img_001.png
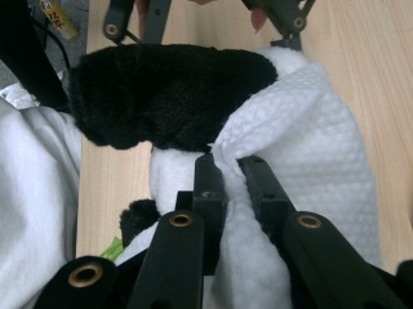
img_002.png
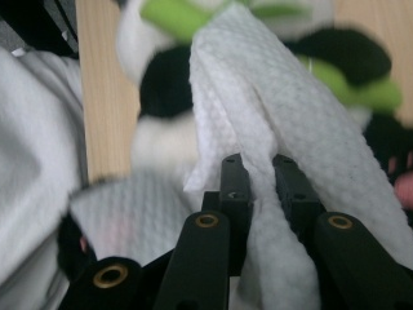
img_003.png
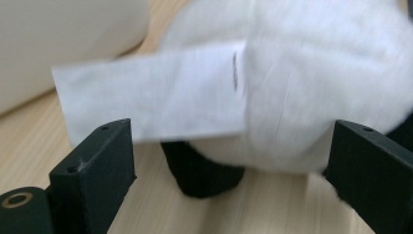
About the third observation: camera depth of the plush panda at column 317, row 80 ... 12 cm.
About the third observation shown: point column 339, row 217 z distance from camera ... 20 cm.
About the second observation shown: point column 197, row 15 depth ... 15 cm.
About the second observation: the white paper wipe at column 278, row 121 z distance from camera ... 11 cm.
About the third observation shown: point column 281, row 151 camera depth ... 13 cm.
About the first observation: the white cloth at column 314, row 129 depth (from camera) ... 12 cm.
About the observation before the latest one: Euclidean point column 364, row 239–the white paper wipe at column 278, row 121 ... 6 cm.
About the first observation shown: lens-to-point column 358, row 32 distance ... 28 cm.
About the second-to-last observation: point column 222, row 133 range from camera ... 12 cm.
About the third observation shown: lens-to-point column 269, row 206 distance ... 20 cm.
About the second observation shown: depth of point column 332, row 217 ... 7 cm.
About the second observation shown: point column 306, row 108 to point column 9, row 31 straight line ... 142 cm.
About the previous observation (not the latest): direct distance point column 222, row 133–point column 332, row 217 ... 6 cm.
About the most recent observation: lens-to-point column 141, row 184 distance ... 20 cm.
